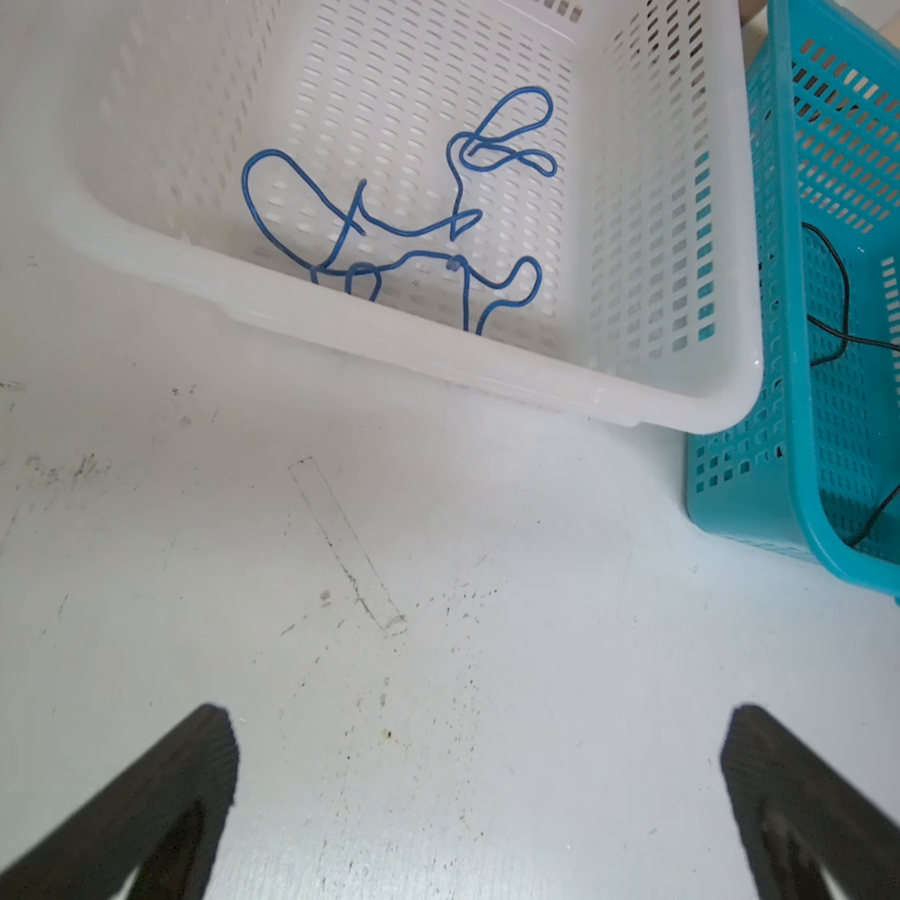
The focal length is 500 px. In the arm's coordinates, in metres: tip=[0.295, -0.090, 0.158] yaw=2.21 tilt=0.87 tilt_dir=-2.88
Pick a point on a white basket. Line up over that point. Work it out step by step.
White basket: at (160, 88)
Where the gripper would land: (349, 674)
Gap right in the picture ~ -0.095 m
Gap up in the picture ~ 0.190 m
Picture right, in the arm's axes = (cos(yaw), sin(yaw)) = (cos(2.21), sin(2.21)) = (-0.597, 0.803)
Picture up, in the arm's axes = (-sin(yaw), cos(yaw)) = (-0.803, -0.597)
Move = gap right * picture right + gap up * picture up = -0.095 * (-0.597, 0.803) + 0.190 * (-0.803, -0.597) = (-0.096, -0.190) m
New position = tip + move = (0.295, -0.090) + (-0.096, -0.190) = (0.199, -0.280) m
Length of the move = sqrt((-0.096)**2 + (-0.190)**2) = 0.213 m
Already lined up (within 0.02 m)? 0.213 >= 0.02, so no
